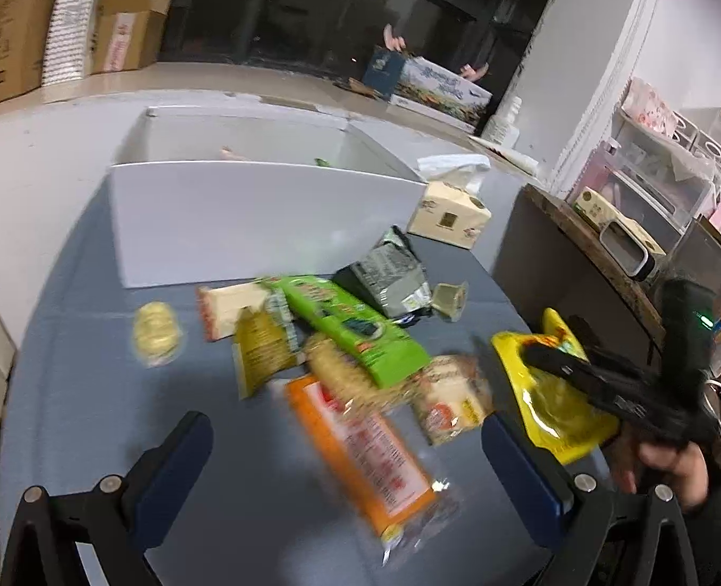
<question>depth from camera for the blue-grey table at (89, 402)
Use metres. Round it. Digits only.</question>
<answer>0.16</answer>
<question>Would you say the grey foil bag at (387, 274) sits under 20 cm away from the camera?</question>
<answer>no</answer>
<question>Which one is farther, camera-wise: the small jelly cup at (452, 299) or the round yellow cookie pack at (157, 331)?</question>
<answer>small jelly cup</answer>
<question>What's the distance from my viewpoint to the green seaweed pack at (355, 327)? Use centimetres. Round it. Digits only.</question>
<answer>23</answer>
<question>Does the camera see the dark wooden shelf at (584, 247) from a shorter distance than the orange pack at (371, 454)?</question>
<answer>no</answer>
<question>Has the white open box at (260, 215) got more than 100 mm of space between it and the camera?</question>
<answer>yes</answer>
